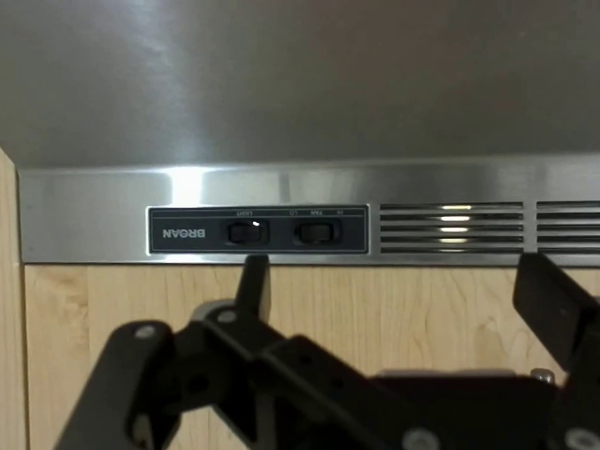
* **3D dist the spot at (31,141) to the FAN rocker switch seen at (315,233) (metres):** 0.181
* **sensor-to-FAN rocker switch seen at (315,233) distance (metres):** 0.281
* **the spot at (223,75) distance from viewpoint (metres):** 0.210
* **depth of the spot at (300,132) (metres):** 0.251
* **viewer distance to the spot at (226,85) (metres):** 0.216
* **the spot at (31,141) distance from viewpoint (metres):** 0.281
